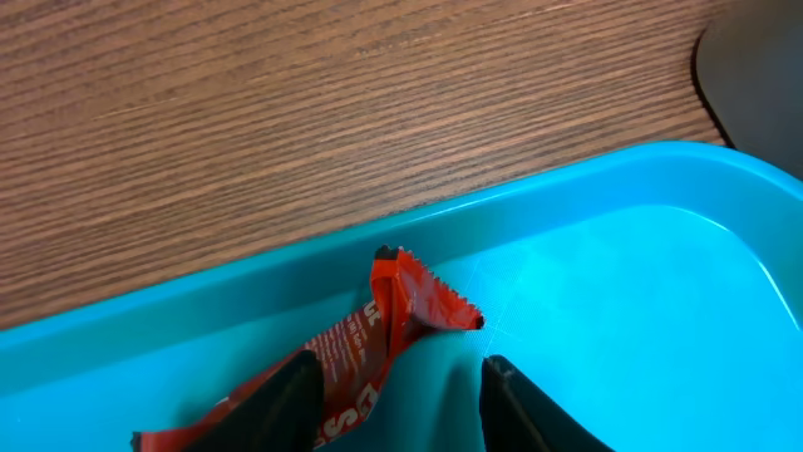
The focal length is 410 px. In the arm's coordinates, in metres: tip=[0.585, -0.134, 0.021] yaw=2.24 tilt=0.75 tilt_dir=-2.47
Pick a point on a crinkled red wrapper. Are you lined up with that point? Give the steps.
Crinkled red wrapper: at (417, 308)
Where the gripper would land if lowered vertically: (399, 367)
Offset right in the image: about 0.004 m
Offset up in the image: about 0.013 m
Image right, in the arm's axes = (cos(yaw), sin(yaw)) = (cos(2.24), sin(2.24)) = (-0.620, 0.784)
Image up, in the arm's axes = (-sin(yaw), cos(yaw)) = (-0.784, -0.620)
Move = offset right * image right + offset up * image up = 0.004 * (-0.620, 0.784) + 0.013 * (-0.784, -0.620) = (-0.013, -0.005) m
New position = tip + move = (0.585, -0.134) + (-0.013, -0.005) = (0.572, -0.139) m
Distance to move = sqrt((-0.013)^2 + (-0.005)^2) = 0.014 m
Lined up (within 0.02 m)? 0.014 < 0.02, so yes
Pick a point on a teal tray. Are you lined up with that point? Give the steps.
Teal tray: at (622, 258)
Where the gripper would land if lowered vertically: (399, 367)
Offset right in the image: about 0.068 m
Offset up in the image: about 0.033 m
Image right, in the arm's axes = (cos(yaw), sin(yaw)) = (cos(2.24), sin(2.24)) = (-0.620, 0.784)
Image up, in the arm's axes = (-sin(yaw), cos(yaw)) = (-0.784, -0.620)
Move = offset right * image right + offset up * image up = 0.068 * (-0.620, 0.784) + 0.033 * (-0.784, -0.620) = (-0.068, 0.033) m
New position = tip + move = (0.585, -0.134) + (-0.068, 0.033) = (0.517, -0.101) m
Distance to move = sqrt((-0.068)^2 + 0.033^2) = 0.076 m
Lined up (within 0.02 m)? 0.076 >= 0.02, so no
